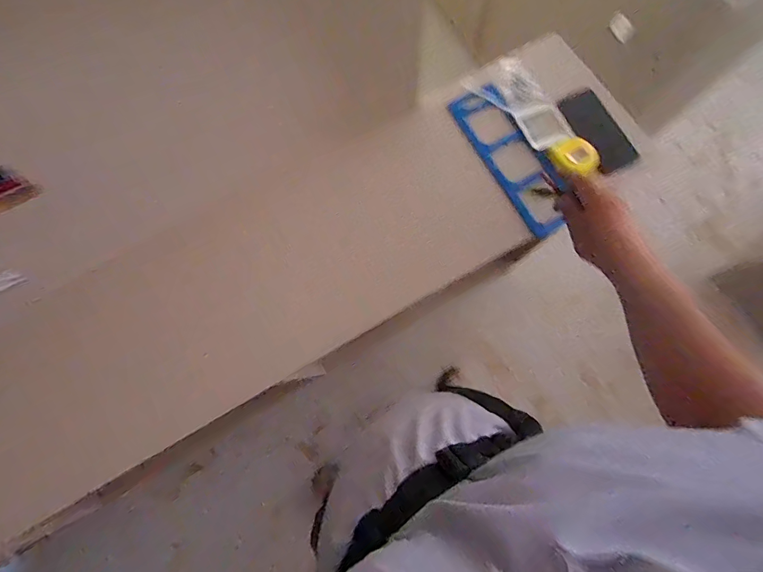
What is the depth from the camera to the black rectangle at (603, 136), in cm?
71.6
